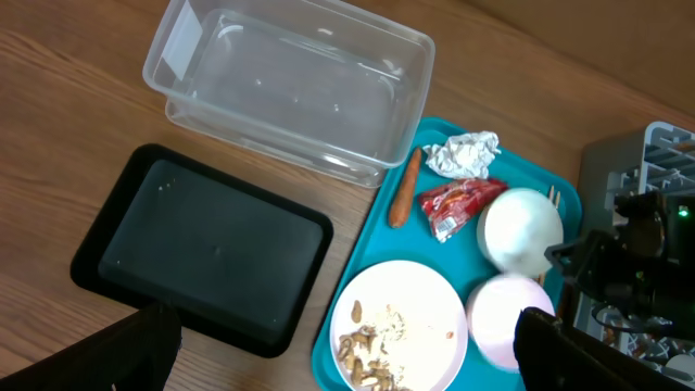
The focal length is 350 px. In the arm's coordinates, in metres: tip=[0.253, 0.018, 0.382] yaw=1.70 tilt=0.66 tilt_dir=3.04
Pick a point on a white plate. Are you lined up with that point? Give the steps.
White plate: at (399, 284)
Where the gripper would land if it went straight down: (295, 274)
Gap right in the image: about 0.141 m
Gap up in the image: about -0.011 m
Image right, in the arm's axes = (cos(yaw), sin(yaw)) = (cos(1.70), sin(1.70)) = (-0.129, 0.992)
Image up, in the arm's axes = (-sin(yaw), cos(yaw)) = (-0.992, -0.129)
Move = gap right * image right + gap up * image up = 0.141 * (-0.129, 0.992) + (-0.011) * (-0.992, -0.129) = (-0.007, 0.141) m
New position = tip + move = (0.253, 0.018) + (-0.007, 0.141) = (0.246, 0.159) m
Length of the move = sqrt((-0.007)^2 + 0.141^2) = 0.141 m
Lined up (within 0.02 m)? 0.141 >= 0.02, so no
